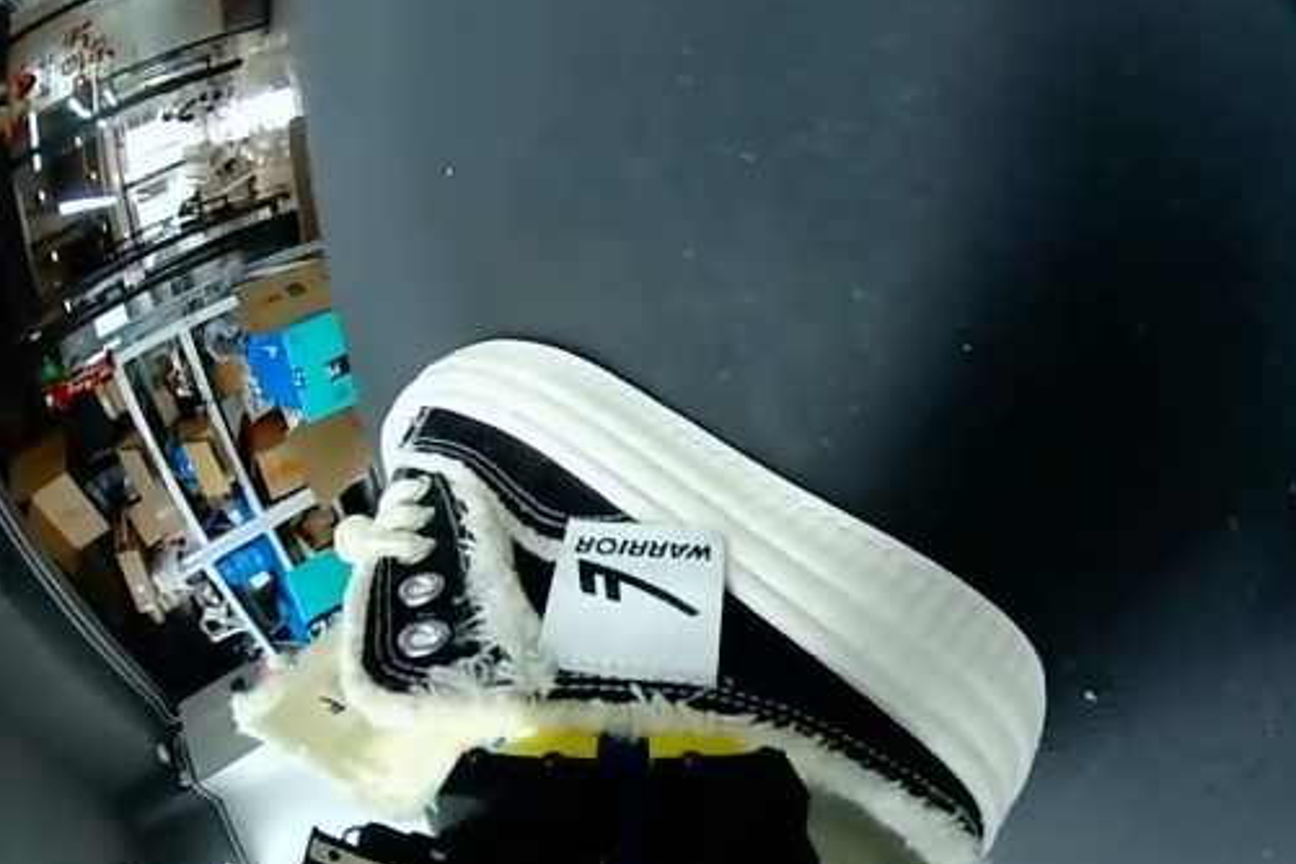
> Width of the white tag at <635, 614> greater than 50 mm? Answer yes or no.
no
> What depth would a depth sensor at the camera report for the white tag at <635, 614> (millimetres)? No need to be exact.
106 mm from the camera.
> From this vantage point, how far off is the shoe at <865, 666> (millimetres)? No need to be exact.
Close to 91 mm.
